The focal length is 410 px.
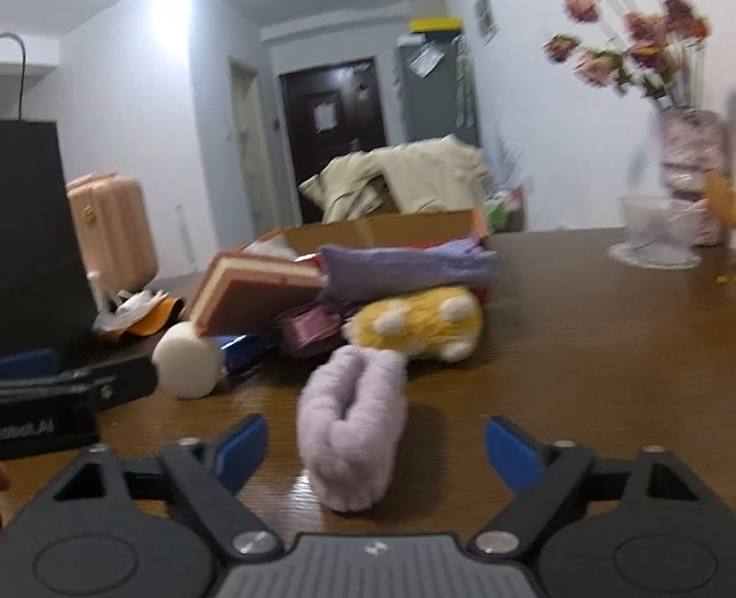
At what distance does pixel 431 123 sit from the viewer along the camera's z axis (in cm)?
292.5

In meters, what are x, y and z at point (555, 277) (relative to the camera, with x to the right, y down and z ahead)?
(0.233, -0.030, 0.478)

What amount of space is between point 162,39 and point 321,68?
7.667 feet

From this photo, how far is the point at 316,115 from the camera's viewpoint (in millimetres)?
4532

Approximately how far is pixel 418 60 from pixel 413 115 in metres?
0.447

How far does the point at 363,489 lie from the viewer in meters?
0.180

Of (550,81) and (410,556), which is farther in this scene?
(550,81)

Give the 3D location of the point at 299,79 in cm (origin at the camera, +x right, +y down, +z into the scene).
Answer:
(-81.5, -261.5, 436.8)

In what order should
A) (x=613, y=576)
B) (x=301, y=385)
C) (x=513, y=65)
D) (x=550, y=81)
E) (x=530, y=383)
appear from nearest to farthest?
(x=613, y=576) → (x=530, y=383) → (x=301, y=385) → (x=550, y=81) → (x=513, y=65)

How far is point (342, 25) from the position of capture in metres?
3.951

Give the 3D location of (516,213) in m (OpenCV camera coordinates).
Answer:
(0.778, -0.457, 2.051)

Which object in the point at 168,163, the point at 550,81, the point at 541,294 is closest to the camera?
the point at 541,294

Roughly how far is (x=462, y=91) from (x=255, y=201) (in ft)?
7.339

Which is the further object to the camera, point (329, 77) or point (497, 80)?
point (329, 77)

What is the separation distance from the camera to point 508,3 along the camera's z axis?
1509 mm

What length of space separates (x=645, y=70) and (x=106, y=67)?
3470mm

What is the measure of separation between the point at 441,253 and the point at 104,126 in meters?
3.372

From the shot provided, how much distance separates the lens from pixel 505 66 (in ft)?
6.108

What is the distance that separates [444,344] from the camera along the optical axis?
0.306 meters

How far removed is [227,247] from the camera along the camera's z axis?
9.945 feet

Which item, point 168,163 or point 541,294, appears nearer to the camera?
point 541,294

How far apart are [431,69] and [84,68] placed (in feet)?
9.219

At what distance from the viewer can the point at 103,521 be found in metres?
0.052
